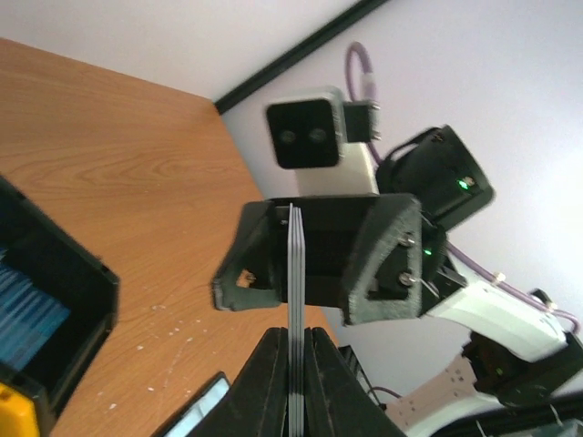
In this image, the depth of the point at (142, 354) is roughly 0.404 m.
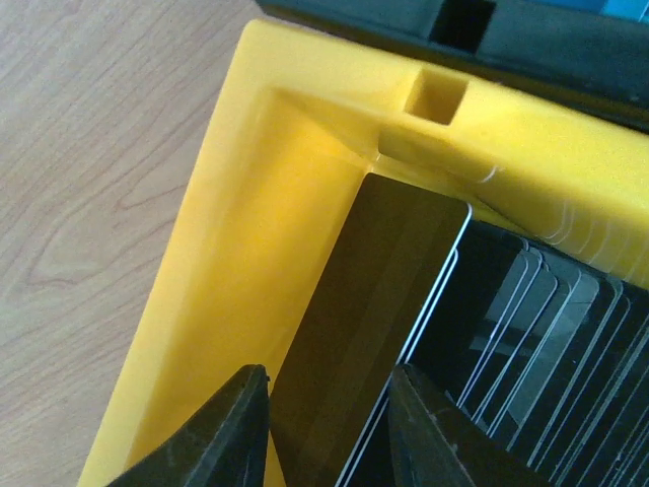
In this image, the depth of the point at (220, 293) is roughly 0.087 m.
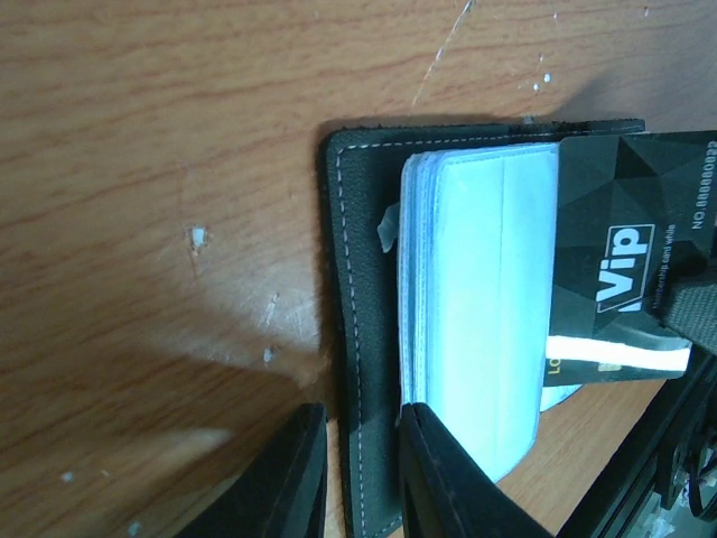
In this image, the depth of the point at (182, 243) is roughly 0.072 m.
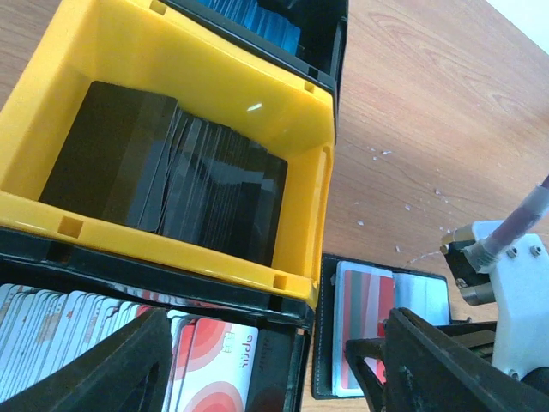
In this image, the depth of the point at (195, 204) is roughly 0.204 m.
